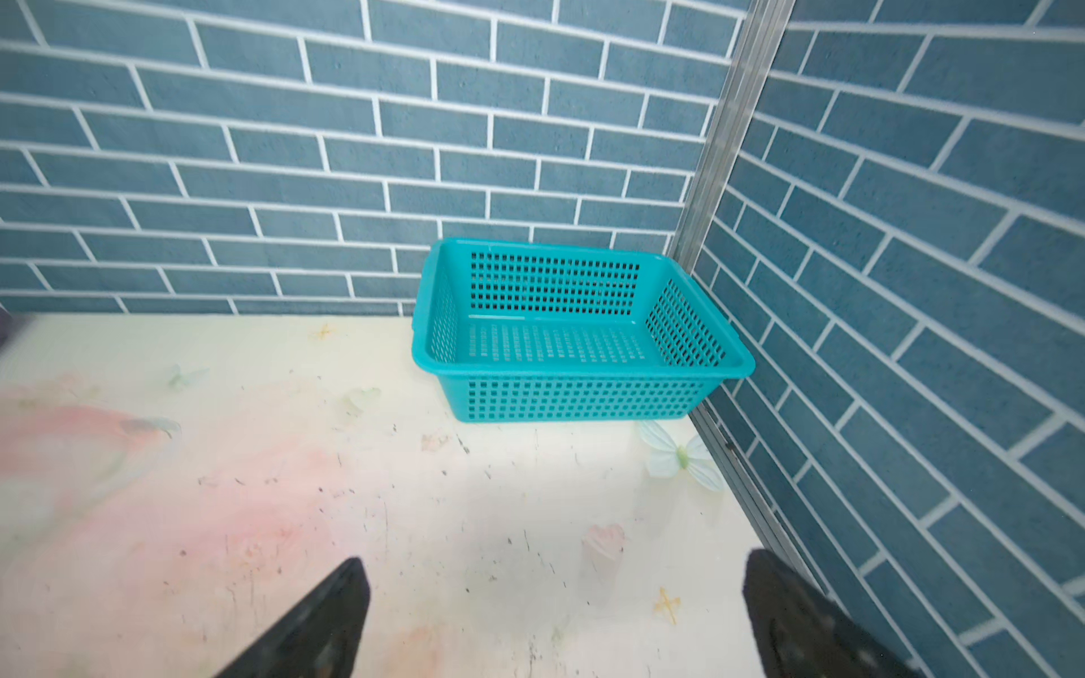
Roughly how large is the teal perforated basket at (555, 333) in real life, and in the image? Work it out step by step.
Actual span ≈ 35.4 cm
Edges: (413, 329), (736, 336)
Apparent span = sqrt((736 - 413)^2 + (336 - 329)^2) = 323 px
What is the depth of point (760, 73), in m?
0.445
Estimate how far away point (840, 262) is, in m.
0.368
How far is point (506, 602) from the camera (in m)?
0.301
